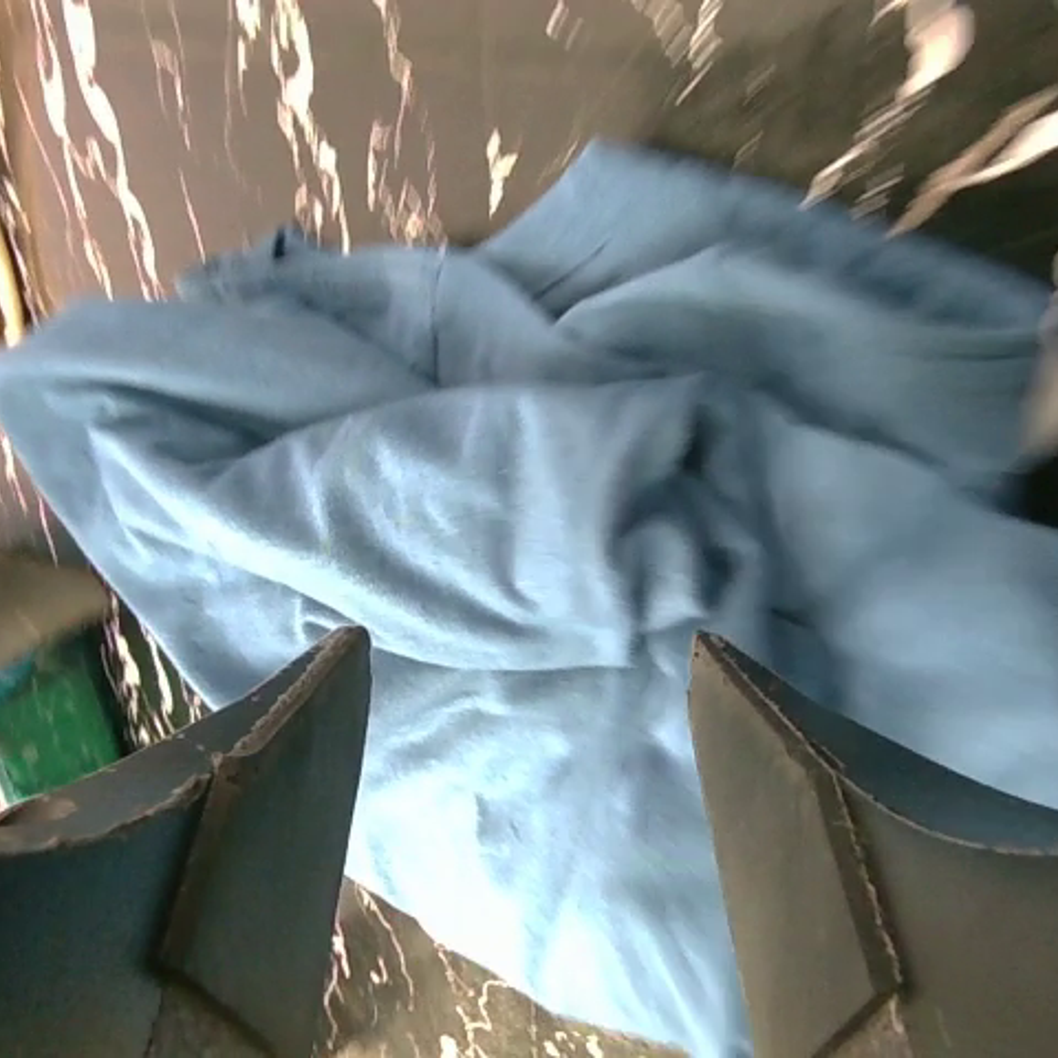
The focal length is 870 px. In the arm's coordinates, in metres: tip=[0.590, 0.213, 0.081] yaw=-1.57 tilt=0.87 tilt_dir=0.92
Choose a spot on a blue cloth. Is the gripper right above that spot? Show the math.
Blue cloth: at (585, 439)
Going straight down, the gripper lands at: (614, 602)
Offset right in the image ≈ -0.012 m
Offset up in the image ≈ 0.029 m
Image right, in the arm's axes = (cos(yaw), sin(yaw)) = (cos(-1.57), sin(-1.57)) = (0.001, -1.000)
Image up, in the arm's axes = (-sin(yaw), cos(yaw)) = (1.000, 0.001)
Move = offset right * image right + offset up * image up = -0.012 * (0.001, -1.000) + 0.029 * (1.000, 0.001) = (0.029, 0.012) m
New position = tip + move = (0.590, 0.213) + (0.029, 0.012) = (0.619, 0.225) m
Length of the move = sqrt(0.029^2 + 0.012^2) = 0.031 m
Lined up (within 0.02 m)? 0.031 >= 0.02, so no
